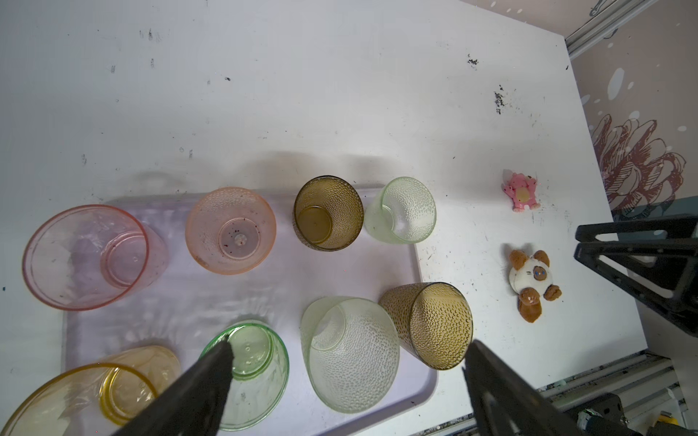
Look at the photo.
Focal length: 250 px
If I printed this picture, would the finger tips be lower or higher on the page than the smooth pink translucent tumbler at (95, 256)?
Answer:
In the picture, the finger tips appear lower than the smooth pink translucent tumbler at (95, 256).
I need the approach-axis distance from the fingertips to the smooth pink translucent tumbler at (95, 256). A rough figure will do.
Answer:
That'd be 5 inches.
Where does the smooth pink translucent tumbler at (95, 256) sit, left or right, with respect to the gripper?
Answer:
Going by the photo, left.
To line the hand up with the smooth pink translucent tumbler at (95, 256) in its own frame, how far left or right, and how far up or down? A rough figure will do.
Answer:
Go 9 inches to the left and 2 inches down.
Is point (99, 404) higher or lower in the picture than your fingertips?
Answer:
In the picture, point (99, 404) appears lower than the fingertips.
